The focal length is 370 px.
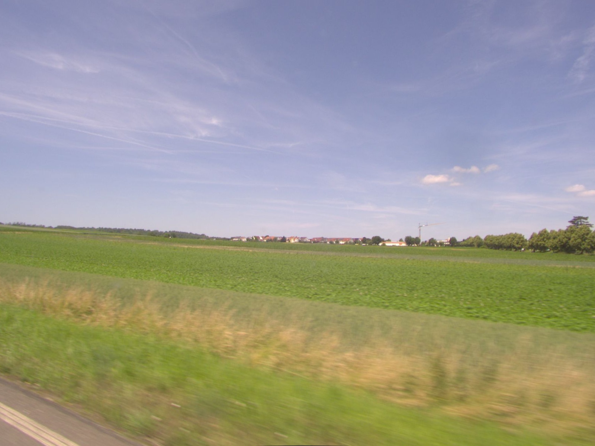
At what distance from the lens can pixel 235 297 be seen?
15.8m

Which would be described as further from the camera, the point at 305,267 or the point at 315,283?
the point at 305,267

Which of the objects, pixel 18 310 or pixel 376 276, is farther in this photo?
pixel 376 276

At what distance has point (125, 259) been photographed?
40.8m

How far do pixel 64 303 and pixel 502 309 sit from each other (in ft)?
53.1

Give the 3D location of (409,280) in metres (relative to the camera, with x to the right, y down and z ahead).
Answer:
(8.68, 4.25, 28.07)

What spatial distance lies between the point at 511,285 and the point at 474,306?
1285 centimetres

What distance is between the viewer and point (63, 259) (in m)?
38.2

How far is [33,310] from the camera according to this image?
660cm

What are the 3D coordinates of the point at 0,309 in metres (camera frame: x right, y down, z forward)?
(-5.23, 1.47, 6.45)

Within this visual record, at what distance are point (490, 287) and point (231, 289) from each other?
17.2 metres

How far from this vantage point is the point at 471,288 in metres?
22.5

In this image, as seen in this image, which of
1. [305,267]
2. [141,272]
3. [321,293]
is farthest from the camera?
[305,267]

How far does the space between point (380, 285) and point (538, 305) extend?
30.8 feet

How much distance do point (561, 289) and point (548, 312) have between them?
1296 cm

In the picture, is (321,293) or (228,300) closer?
(228,300)

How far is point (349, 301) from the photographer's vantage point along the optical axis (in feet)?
57.4

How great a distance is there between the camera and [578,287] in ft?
85.5

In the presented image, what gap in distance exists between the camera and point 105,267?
30.6 m

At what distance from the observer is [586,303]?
18.4 metres

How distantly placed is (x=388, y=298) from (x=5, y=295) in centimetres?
1515

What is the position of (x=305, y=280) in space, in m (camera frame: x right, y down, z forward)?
(0.63, 4.15, 27.46)

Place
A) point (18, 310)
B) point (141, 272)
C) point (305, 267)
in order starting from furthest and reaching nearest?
point (305, 267)
point (141, 272)
point (18, 310)
